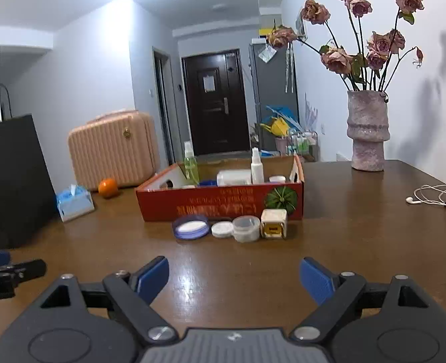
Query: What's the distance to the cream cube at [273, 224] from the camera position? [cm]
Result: 37.0 centimeters
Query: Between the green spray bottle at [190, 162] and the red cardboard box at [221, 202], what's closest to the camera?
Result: the red cardboard box
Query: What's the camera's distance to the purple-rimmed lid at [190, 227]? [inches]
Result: 17.3 inches
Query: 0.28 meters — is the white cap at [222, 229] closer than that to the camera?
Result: no
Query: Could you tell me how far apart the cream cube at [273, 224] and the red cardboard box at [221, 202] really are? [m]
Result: 0.113 meters
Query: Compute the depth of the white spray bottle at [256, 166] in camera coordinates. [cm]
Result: 59.3 centimeters
